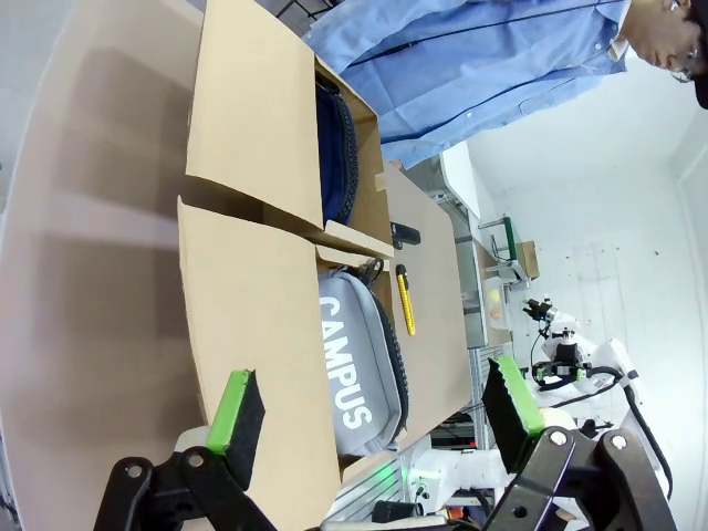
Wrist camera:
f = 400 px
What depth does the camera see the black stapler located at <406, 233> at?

77.4 centimetres

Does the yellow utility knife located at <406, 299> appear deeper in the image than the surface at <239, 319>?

Yes

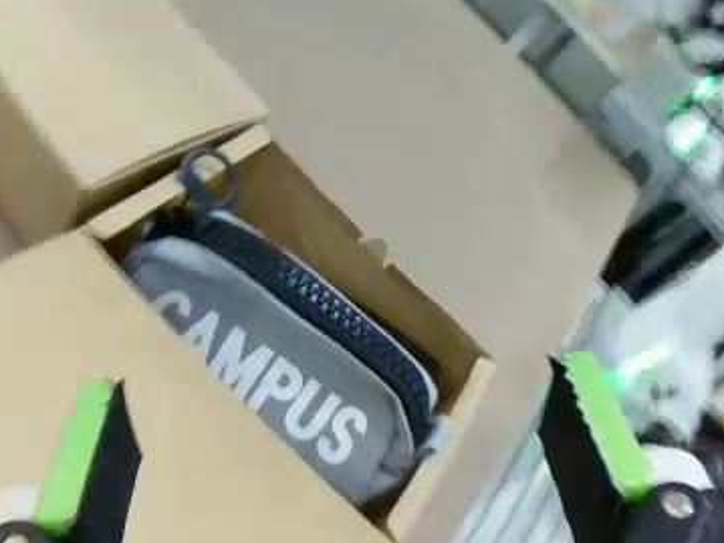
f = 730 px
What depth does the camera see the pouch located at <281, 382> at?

39.6 centimetres

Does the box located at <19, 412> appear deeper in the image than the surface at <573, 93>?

No

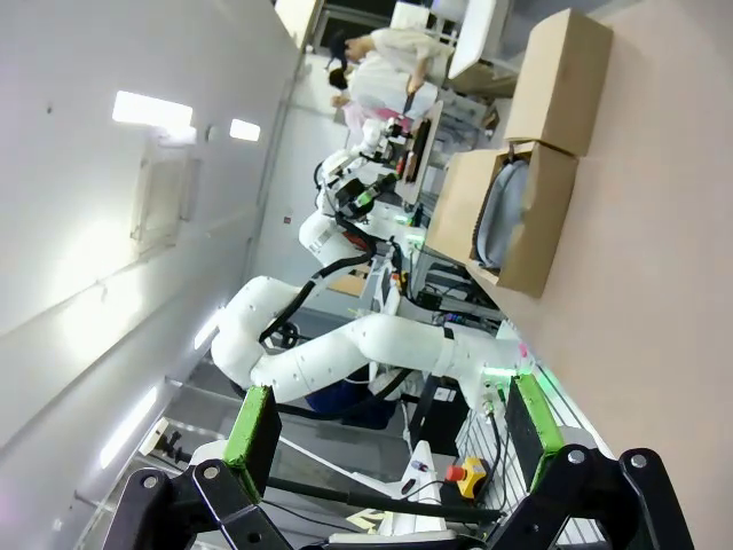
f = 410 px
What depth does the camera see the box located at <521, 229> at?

63.2 centimetres

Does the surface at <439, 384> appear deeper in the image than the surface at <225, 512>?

Yes

